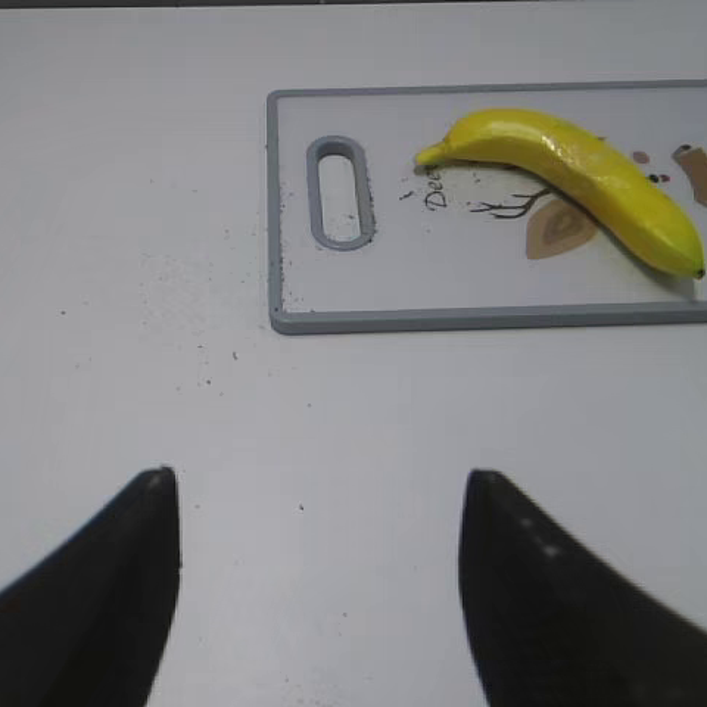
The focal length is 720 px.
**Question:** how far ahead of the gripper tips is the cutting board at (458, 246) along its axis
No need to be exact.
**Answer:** Around 0.33 m

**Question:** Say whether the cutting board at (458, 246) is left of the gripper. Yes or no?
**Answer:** No

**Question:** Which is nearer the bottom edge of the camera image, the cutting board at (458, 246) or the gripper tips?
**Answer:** The gripper tips

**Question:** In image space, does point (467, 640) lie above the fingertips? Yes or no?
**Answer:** No

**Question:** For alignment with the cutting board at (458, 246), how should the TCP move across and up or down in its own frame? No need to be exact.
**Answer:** Right: 0.09 m, down: 0.03 m

